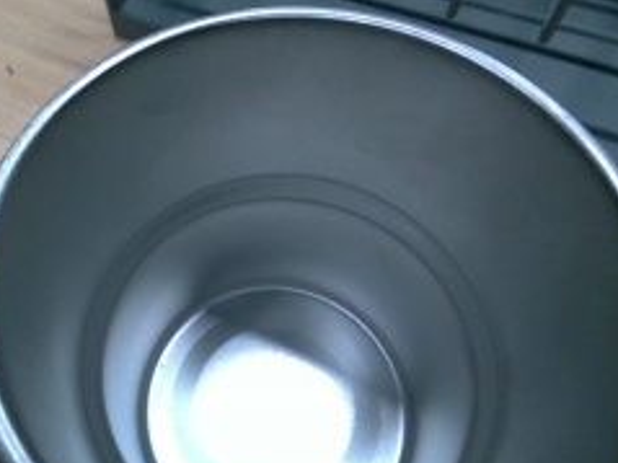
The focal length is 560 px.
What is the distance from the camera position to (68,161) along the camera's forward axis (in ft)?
0.22

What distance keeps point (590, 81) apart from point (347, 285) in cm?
13.9

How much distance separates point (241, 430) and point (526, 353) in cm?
5.4

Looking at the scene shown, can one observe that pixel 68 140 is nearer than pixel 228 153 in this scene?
Yes

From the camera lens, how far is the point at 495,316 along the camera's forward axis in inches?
3.26

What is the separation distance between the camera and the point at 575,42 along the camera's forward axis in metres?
0.20

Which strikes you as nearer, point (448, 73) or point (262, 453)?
point (448, 73)

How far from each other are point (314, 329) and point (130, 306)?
39 millimetres

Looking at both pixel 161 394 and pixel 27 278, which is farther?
pixel 161 394

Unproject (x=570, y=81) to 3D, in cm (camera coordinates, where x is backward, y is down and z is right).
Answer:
(-19.8, -5.0, 8.6)

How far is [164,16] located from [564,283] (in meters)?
0.19

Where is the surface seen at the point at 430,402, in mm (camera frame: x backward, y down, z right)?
(-97, 28, 20)

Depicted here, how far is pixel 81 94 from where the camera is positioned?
6.5 cm

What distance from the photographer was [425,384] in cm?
9.8

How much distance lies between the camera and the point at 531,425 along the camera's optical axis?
0.234ft

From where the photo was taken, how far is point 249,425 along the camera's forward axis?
0.346ft

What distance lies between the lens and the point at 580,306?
68 mm

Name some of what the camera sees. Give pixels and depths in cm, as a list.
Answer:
- basket (492, 27): 20.3 cm
- steel cup (311, 288): 11.1 cm
